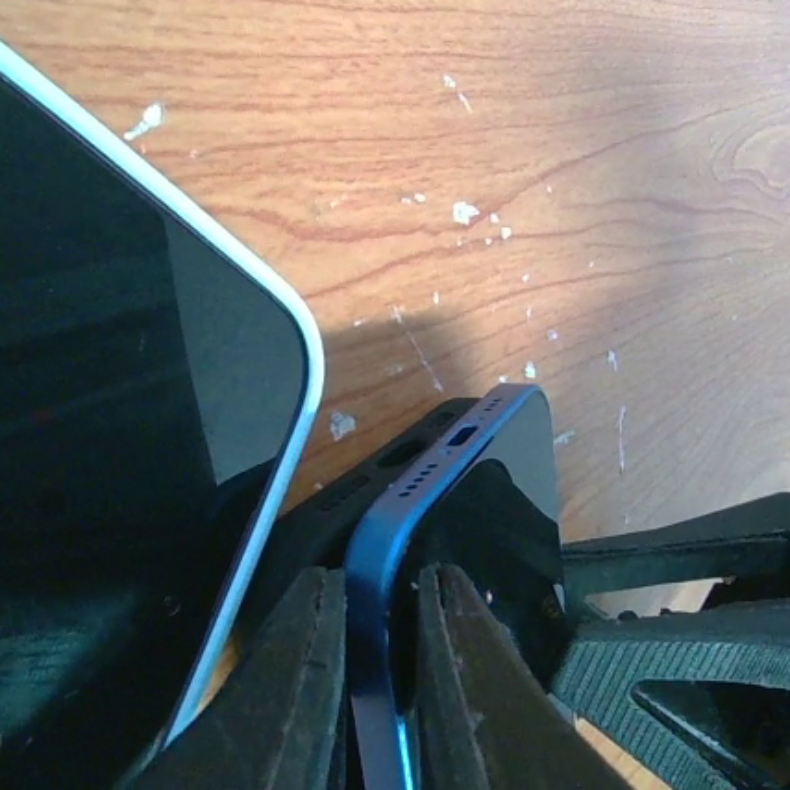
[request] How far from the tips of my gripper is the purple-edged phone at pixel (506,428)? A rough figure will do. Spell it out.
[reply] Four centimetres.
